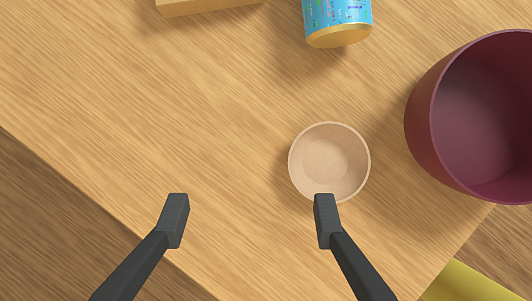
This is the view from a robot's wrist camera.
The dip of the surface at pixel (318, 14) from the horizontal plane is 46 degrees.
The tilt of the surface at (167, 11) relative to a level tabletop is 90 degrees.
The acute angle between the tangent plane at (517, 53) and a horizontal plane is 83 degrees.
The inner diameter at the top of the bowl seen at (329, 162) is 8.1 centimeters.
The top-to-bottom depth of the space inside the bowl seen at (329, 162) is 2.1 centimeters.
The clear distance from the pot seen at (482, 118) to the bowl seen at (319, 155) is 4.5 centimeters.
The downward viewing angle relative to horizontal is 88 degrees.
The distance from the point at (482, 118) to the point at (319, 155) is 18.5 centimeters.
